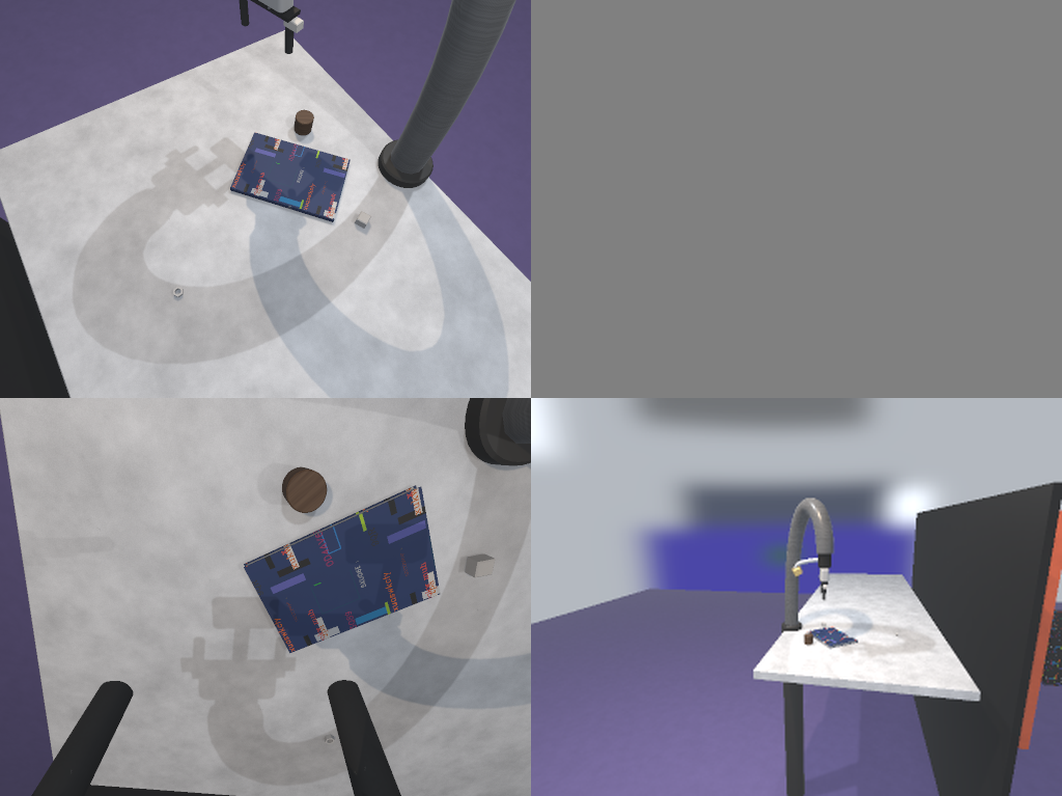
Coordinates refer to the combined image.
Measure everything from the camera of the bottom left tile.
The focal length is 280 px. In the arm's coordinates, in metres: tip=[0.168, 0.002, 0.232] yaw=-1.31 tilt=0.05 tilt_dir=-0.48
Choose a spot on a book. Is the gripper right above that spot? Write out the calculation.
Book: pixel (349, 571)
Spot straight below the gripper: (241, 539)
Gap right in the image: about 0.109 m
Gap up in the image: about -0.030 m
Image right, in the arm's axes = (cos(yaw), sin(yaw)) = (cos(-1.31), sin(-1.31)) = (0.258, -0.966)
Image up, in the arm's axes = (-sin(yaw), cos(yaw)) = (0.966, 0.258)
Move = gap right * image right + gap up * image up = 0.109 * (0.258, -0.966) + (-0.030) * (0.966, 0.258) = (-0.001, -0.113) m
New position = tip + move = (0.168, 0.002) + (-0.001, -0.113) = (0.167, -0.111) m
Length of the move = sqrt((-0.001)^2 + (-0.113)^2) = 0.113 m
Lined up (within 0.02 m)? 0.113 >= 0.02, so no
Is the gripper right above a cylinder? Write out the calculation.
Cylinder: pixel (304, 489)
Spot straight below the gripper: (241, 539)
Gap right in the image: about 0.052 m
Gap up in the image: about 0.050 m
Image right, in the arm's axes = (cos(yaw), sin(yaw)) = (cos(-1.31), sin(-1.31)) = (0.258, -0.966)
Image up, in the arm's axes = (-sin(yaw), cos(yaw)) = (0.966, 0.258)
Move = gap right * image right + gap up * image up = 0.052 * (0.258, -0.966) + 0.050 * (0.966, 0.258) = (0.062, -0.037) m
New position = tip + move = (0.168, 0.002) + (0.062, -0.037) = (0.230, -0.035) m
Length of the move = sqrt(0.062^2 + (-0.037)^2) = 0.072 m
Lined up (within 0.02 m)? 0.072 >= 0.02, so no
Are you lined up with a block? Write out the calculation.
Block: pixel (479, 565)
Spot straight below the gripper: (241, 539)
Gap right in the image: about 0.239 m
Gap up in the image: about -0.021 m
Image right, in the arm's axes = (cos(yaw), sin(yaw)) = (cos(-1.31), sin(-1.31)) = (0.258, -0.966)
Image up, in the arm's axes = (-sin(yaw), cos(yaw)) = (0.966, 0.258)
Move = gap right * image right + gap up * image up = 0.239 * (0.258, -0.966) + (-0.021) * (0.966, 0.258) = (0.041, -0.236) m
New position = tip + move = (0.168, 0.002) + (0.041, -0.236) = (0.209, -0.234) m
Length of the move = sqrt(0.041^2 + (-0.236)^2) = 0.240 m
Lined up (within 0.02 m)? 0.240 >= 0.02, so no
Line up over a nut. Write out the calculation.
Nut: pixel (329, 739)
Spot straight below the gripper: (241, 539)
Gap right in the image: about 0.123 m
Gap up in the image: about -0.300 m
Image right, in the arm's axes = (cos(yaw), sin(yaw)) = (cos(-1.31), sin(-1.31)) = (0.258, -0.966)
Image up, in the arm's axes = (-sin(yaw), cos(yaw)) = (0.966, 0.258)
Move = gap right * image right + gap up * image up = 0.123 * (0.258, -0.966) + (-0.300) * (0.966, 0.258) = (-0.258, -0.196) m
New position = tip + move = (0.168, 0.002) + (-0.258, -0.196) = (-0.090, -0.194) m
Length of the move = sqrt((-0.258)^2 + (-0.196)^2) = 0.324 m
Lined up to begin with (within 0.02 m)? 0.324 >= 0.02, so no
